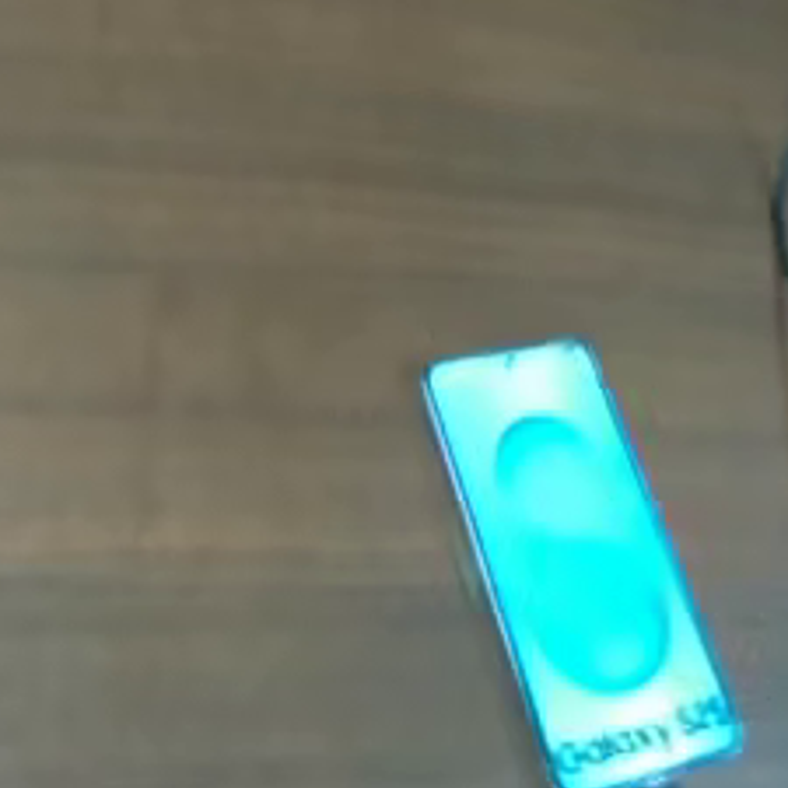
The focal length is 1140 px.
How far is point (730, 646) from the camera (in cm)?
38.8
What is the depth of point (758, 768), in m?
0.37
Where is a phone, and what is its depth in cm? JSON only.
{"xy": [597, 621], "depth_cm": 37.1}
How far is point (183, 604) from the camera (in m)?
0.34
